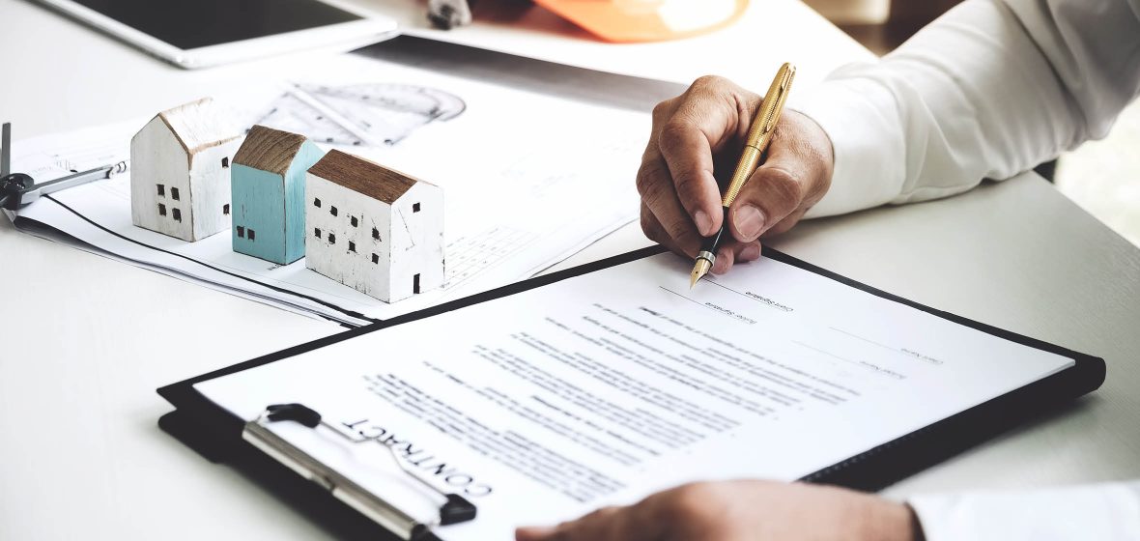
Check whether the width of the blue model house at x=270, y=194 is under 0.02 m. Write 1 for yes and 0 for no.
0
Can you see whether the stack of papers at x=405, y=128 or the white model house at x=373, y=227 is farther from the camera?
the stack of papers
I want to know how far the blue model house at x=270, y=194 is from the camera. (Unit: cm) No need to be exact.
80 cm
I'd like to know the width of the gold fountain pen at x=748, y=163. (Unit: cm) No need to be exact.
1 cm
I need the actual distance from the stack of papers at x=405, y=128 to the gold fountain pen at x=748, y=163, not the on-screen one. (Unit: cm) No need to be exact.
27 cm
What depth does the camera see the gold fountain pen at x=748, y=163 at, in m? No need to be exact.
0.84 m
